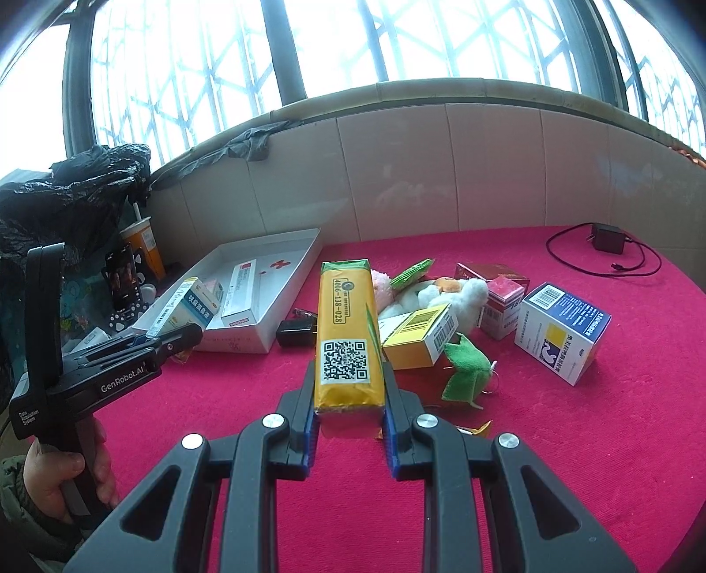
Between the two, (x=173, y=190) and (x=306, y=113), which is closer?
(x=306, y=113)

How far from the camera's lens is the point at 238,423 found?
216mm

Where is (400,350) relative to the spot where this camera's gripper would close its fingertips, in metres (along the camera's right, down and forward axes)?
(0.033, -0.002, 0.048)

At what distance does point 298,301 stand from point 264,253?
229mm

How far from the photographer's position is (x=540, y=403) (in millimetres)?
167

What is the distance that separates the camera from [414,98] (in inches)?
15.72

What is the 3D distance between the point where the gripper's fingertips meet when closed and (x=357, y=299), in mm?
40

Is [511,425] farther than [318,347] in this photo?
Yes

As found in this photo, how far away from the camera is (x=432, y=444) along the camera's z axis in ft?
0.221

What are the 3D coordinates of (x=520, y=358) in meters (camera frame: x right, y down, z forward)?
(0.159, 0.055, 0.212)

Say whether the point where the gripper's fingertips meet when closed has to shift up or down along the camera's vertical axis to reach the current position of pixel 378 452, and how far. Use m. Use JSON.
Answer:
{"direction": "down", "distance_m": 0.075}

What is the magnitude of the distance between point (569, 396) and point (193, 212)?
2.417 feet

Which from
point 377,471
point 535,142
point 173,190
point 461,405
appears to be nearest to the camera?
point 377,471

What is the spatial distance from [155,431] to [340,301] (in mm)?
265

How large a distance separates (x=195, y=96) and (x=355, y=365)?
950 millimetres

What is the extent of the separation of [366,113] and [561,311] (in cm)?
43.2

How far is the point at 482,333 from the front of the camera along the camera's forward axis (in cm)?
25.3

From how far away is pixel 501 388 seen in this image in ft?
0.632

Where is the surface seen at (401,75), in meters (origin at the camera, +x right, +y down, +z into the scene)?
(0.131, -0.560, 0.499)

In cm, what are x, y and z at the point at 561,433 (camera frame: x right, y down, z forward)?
(15.8, 10.0, 13.8)

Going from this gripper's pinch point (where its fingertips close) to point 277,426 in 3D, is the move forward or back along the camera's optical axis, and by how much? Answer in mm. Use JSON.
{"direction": "back", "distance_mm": 56}

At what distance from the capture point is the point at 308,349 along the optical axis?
290 millimetres

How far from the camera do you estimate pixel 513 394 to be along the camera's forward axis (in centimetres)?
18.4

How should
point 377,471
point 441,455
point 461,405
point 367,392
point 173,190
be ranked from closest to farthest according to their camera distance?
point 441,455, point 367,392, point 377,471, point 461,405, point 173,190

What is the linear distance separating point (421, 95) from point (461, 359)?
19.03 inches

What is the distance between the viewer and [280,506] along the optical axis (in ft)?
0.478

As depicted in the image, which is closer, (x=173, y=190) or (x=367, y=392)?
(x=367, y=392)
